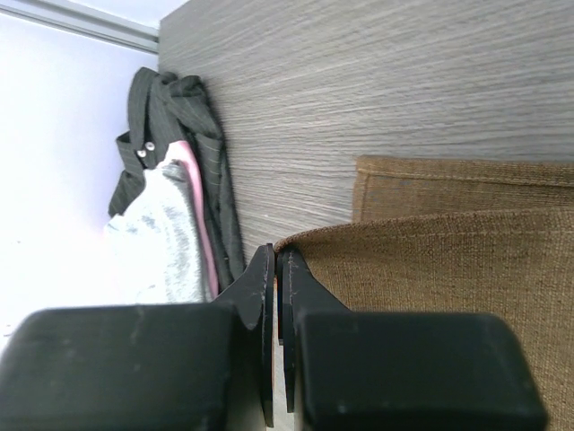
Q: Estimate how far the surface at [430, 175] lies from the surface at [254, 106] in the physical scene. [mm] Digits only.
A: 174
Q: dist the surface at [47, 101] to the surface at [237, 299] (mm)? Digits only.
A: 516
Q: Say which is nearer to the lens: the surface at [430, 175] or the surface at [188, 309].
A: surface at [188, 309]
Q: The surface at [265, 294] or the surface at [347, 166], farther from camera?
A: surface at [347, 166]
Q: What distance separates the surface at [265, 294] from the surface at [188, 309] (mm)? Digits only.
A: 59
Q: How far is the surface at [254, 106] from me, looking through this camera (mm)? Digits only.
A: 303
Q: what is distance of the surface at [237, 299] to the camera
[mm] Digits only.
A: 88
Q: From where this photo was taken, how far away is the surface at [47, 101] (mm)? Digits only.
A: 464
